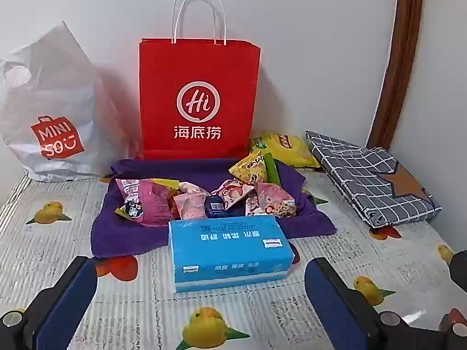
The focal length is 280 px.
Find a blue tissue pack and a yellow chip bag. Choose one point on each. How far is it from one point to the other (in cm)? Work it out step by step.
Blue tissue pack: at (229, 252), depth ≈ 34.0 cm
Yellow chip bag: at (282, 146), depth ≈ 65.0 cm
Gap in the image plane ≈ 23.4 cm
Depth gap = 65.0 − 34.0 = 31.0 cm
Total distance = √(gap in the image plane² + depth gap²) = √(23.4² + 31.0²) = 38.8 cm
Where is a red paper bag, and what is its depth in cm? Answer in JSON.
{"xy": [199, 98], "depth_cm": 53.3}
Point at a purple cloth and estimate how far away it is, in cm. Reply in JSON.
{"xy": [123, 231], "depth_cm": 39.1}
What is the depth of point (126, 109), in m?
0.629
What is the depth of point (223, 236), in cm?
36.0
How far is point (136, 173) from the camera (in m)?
0.550
